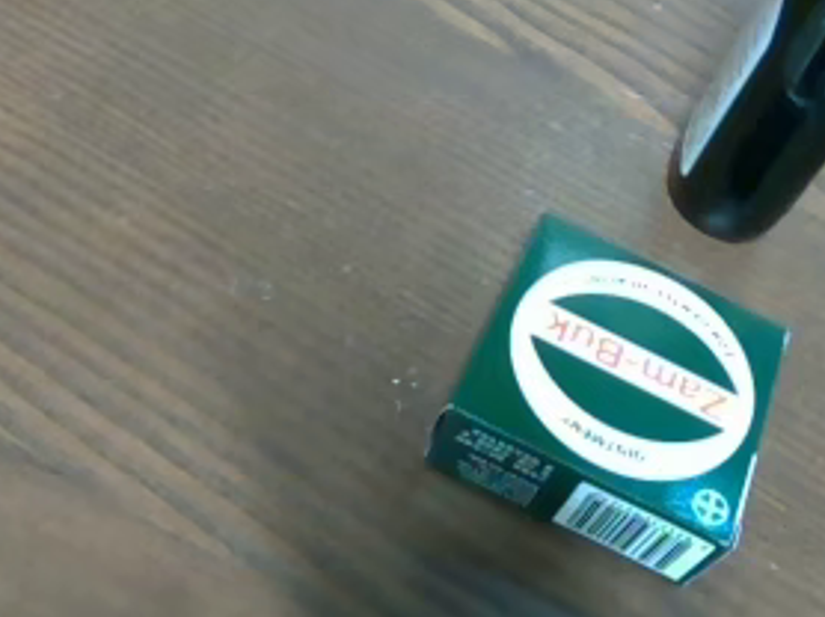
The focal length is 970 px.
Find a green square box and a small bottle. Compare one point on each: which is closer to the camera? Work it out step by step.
Green square box: pixel (597, 425), depth ≈ 19.8 cm
Small bottle: pixel (811, 66), depth ≈ 22.0 cm
Comparison: 19.8 < 22.0
Closer: green square box
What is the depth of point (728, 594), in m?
0.215
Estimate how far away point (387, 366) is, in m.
0.224
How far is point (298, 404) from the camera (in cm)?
21.4
